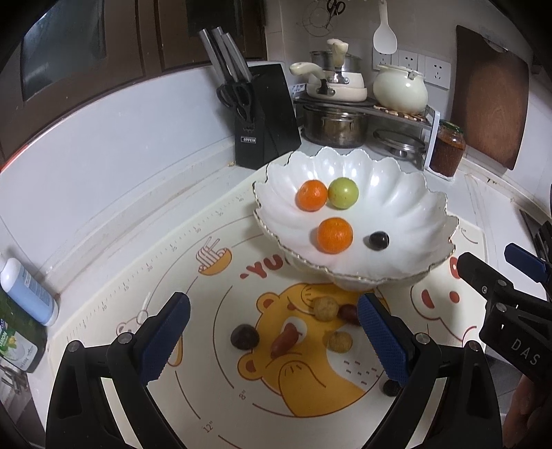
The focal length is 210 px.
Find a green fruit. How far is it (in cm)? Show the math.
Location: (342, 190)
Opposite edges: (343, 177), (343, 209)
Size in pixels = 209 − 177 = 32 px
True size ≈ 4.8 cm
Depth = focal length × true size ÷ size in pixels = 210 × 4.8 ÷ 32 = 31.5 cm
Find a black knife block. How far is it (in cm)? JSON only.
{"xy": [273, 134], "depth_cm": 41.9}
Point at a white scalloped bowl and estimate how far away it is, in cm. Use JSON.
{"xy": [395, 203], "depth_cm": 31.9}
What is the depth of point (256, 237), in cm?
30.7
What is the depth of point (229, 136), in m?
0.476
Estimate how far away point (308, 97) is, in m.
0.503
